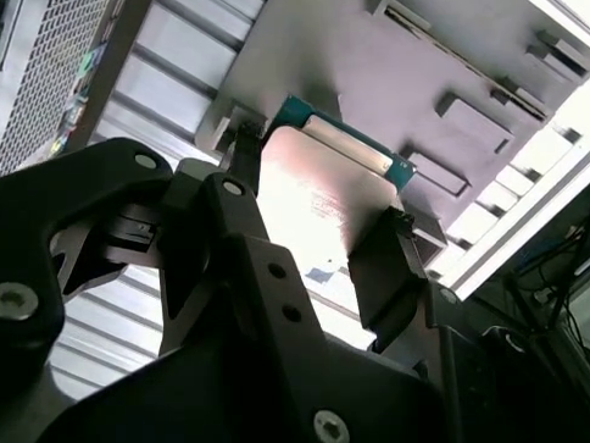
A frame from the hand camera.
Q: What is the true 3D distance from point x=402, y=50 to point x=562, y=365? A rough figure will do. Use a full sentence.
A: The distance from point x=402, y=50 to point x=562, y=365 is 43 inches.
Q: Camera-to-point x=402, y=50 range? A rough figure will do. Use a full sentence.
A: The distance from the camera to point x=402, y=50 comes out to 13 inches.
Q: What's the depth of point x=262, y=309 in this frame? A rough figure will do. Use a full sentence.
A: From the look of it, point x=262, y=309 is 3 inches from the camera.
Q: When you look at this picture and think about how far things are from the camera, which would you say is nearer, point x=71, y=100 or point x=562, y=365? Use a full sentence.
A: Between point x=71, y=100 and point x=562, y=365, the one that comes first in depth is point x=71, y=100.
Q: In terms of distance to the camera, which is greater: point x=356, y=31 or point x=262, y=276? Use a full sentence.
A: Between point x=262, y=276 and point x=356, y=31, the one that lies farther from the camera is point x=356, y=31.
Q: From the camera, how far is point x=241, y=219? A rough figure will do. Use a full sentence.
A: Relative to the camera, point x=241, y=219 sits at a depth of 4 inches.
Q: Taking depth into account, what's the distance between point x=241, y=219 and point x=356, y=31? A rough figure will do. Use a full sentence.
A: Point x=241, y=219 and point x=356, y=31 are 11 inches apart.
